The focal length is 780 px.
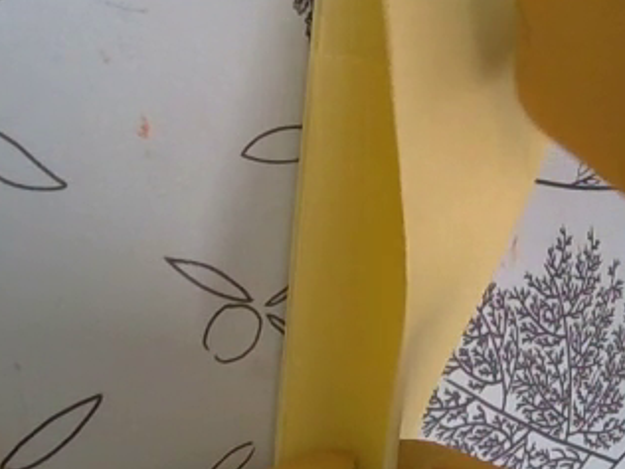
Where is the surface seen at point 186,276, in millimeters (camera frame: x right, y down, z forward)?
(-13, 4, 82)

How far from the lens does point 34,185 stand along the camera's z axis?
73 mm

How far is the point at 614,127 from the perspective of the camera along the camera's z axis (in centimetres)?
7.2

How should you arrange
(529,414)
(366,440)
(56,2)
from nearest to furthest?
(56,2), (366,440), (529,414)

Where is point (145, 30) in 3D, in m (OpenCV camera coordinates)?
(-0.016, -0.020, 0.076)

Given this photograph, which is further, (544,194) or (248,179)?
(544,194)

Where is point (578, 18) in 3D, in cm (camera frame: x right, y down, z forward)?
(2.5, -2.0, 7.2)

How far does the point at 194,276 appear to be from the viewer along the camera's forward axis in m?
0.08

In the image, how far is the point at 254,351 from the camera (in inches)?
3.46

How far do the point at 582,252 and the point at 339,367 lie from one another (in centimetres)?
4.8

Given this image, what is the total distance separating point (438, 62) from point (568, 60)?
20 mm

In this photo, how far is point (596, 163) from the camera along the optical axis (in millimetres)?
76

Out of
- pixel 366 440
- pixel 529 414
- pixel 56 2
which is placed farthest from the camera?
pixel 529 414

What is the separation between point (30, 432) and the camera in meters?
0.08

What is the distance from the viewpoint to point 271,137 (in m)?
0.09

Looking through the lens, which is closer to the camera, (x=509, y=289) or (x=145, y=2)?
(x=145, y=2)

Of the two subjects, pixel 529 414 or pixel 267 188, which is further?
pixel 529 414

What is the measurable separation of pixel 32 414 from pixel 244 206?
1.14 inches

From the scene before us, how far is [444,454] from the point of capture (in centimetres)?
8.6

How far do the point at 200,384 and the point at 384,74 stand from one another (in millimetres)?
40

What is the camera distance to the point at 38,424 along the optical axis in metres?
0.08

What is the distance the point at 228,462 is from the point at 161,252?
25mm
